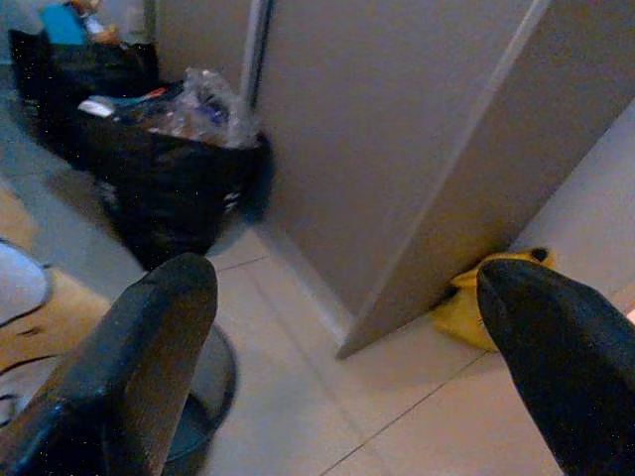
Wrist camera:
Does the spot at (422,102) appear deeper in the image than the spot at (412,314)? Format: JSON -> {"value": false}
Which is the far one, the spot at (389,263) or the spot at (142,310)? Format: JSON -> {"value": "spot at (389,263)"}
How far off is the spot at (251,302) from whoever took this picture (millimetres)? A rough figure will do. Format: JSON -> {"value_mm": 967}
The spot at (475,142) or the spot at (66,50): which one is nearer the camera? Format: JSON -> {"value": "spot at (475,142)"}
